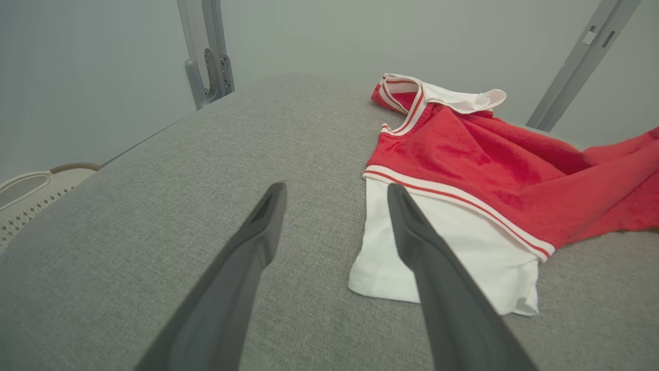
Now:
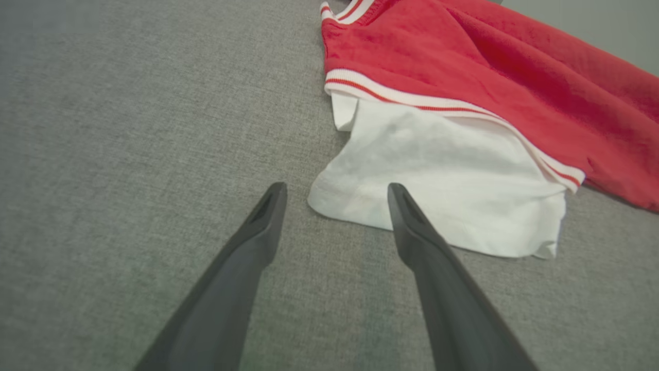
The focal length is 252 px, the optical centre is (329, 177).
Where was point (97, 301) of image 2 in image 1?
[313, 335]
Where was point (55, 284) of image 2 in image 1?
[290, 321]
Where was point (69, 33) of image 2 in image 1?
[273, 161]
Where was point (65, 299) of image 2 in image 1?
[295, 331]
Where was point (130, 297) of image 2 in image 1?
[331, 336]
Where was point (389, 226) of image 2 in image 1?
hidden
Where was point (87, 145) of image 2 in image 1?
[298, 237]
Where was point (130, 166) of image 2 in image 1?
[323, 253]
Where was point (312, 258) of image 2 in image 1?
hidden
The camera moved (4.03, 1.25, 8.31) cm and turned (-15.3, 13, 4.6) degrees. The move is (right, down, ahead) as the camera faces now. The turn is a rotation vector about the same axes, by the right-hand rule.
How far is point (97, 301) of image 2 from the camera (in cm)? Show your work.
Same point in image 1: (313, 335)
Lens distortion: too large to triangulate
Depth: about 8.2 cm
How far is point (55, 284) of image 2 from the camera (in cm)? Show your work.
Same point in image 1: (290, 321)
Lens distortion: too large to triangulate
Depth: about 8.1 cm
